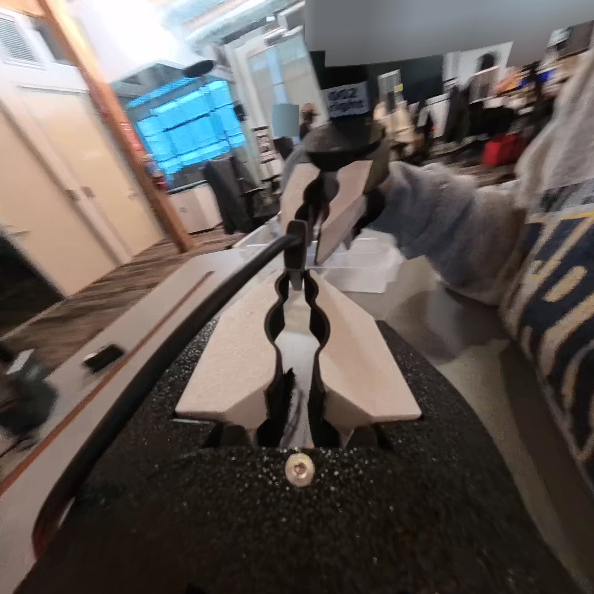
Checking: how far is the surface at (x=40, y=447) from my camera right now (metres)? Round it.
About 0.33 metres.
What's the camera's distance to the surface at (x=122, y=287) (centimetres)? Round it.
About 314 centimetres.
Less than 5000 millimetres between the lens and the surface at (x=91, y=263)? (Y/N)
Y.
